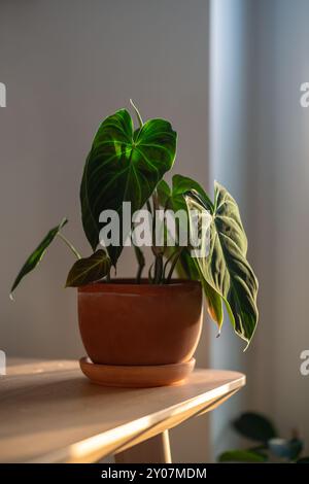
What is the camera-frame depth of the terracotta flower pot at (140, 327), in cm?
102.9
